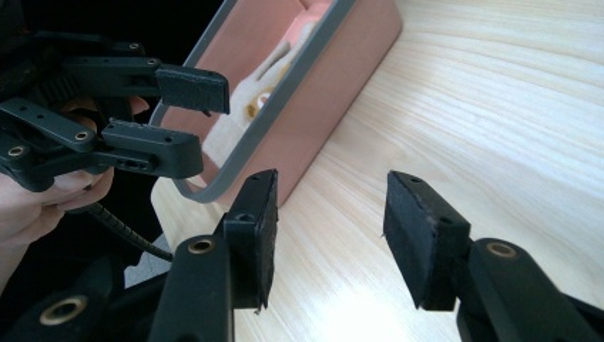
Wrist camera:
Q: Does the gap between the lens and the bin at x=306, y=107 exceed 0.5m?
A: No.
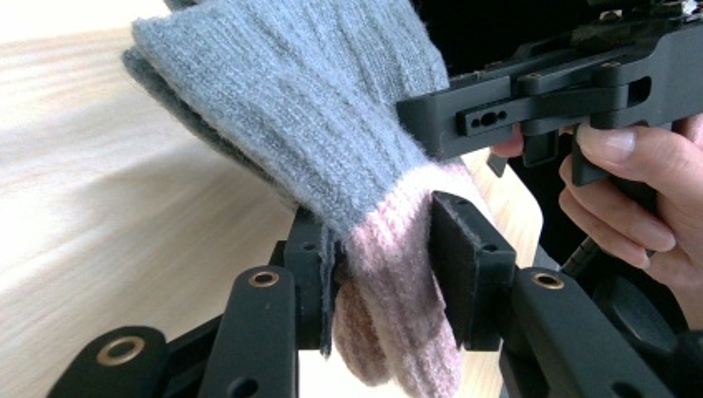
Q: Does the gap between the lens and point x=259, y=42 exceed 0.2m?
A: No.
